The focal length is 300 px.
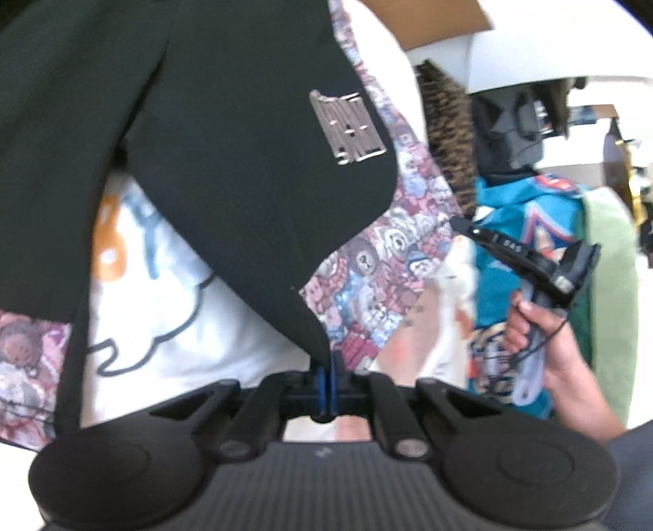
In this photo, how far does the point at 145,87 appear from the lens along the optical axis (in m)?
0.115

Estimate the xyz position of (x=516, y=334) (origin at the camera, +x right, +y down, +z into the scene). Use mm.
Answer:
(238, 60, 320)

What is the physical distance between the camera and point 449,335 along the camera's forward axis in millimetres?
450

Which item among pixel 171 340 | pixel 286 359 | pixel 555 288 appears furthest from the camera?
pixel 555 288

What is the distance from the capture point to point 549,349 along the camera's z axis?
289mm

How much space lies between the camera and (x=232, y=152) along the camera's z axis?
0.161m

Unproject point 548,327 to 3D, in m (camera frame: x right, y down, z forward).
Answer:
(0.263, 0.049, 0.284)

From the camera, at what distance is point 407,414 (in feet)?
0.244

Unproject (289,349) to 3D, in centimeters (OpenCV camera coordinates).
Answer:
(-2.4, 4.2, 19.9)

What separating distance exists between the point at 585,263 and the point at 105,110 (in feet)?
1.472

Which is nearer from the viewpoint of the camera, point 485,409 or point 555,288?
point 485,409

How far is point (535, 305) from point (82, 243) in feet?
1.351

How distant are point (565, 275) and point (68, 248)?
422 millimetres

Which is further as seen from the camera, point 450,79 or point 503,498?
point 450,79

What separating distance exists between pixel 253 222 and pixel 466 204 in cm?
40.7

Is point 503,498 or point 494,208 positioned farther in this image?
point 494,208

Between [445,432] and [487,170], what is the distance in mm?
695

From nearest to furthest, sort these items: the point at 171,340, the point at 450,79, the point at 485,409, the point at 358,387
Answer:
1. the point at 485,409
2. the point at 358,387
3. the point at 171,340
4. the point at 450,79

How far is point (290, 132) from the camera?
0.659 ft

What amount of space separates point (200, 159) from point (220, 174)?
15 mm

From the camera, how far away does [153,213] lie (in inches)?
5.25

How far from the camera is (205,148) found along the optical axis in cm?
14.7

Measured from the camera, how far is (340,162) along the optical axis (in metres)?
0.243
